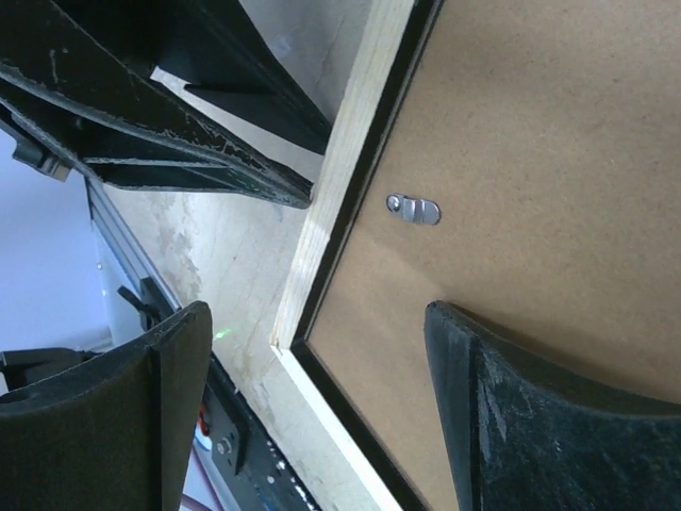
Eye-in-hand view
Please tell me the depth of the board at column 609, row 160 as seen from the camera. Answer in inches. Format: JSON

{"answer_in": 4}

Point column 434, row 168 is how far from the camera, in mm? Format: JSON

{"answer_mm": 140}

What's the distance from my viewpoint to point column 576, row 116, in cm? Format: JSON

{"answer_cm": 11}

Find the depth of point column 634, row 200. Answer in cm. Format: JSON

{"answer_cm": 10}

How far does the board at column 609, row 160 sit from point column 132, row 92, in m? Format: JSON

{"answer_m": 0.12}

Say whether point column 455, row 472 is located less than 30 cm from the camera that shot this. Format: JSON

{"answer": true}

